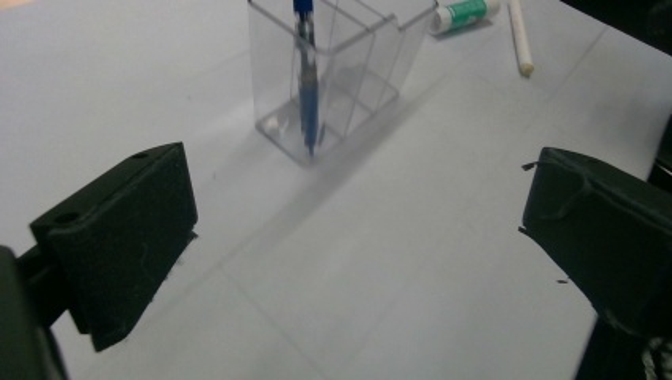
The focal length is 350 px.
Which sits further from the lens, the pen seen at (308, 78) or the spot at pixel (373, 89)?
The spot at pixel (373, 89).
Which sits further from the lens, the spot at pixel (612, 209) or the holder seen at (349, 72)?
The holder seen at (349, 72).
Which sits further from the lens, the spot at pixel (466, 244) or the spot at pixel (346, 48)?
The spot at pixel (466, 244).
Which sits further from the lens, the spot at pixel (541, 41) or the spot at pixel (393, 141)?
The spot at pixel (541, 41).
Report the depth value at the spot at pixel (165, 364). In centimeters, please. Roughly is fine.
17 centimetres.
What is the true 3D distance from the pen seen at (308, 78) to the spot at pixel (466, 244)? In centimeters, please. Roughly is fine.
16 centimetres.
